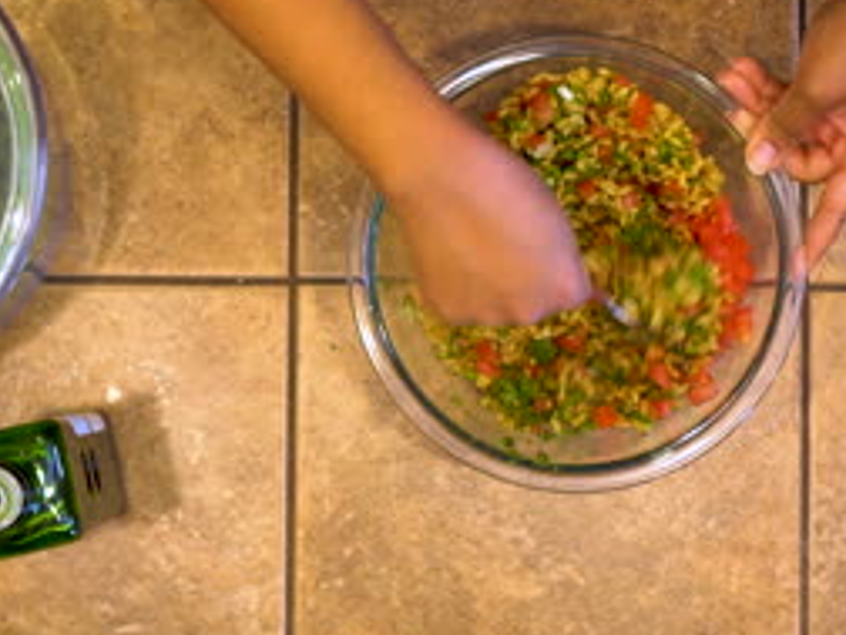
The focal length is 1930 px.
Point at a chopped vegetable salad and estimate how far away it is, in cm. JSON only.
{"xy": [626, 257], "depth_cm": 97.9}
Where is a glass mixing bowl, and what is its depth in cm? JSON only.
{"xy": [616, 445], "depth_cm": 103.1}
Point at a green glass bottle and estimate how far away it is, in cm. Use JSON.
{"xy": [31, 485], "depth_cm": 102.2}
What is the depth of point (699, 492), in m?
1.064
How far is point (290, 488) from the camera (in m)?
1.063
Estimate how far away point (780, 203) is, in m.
1.036
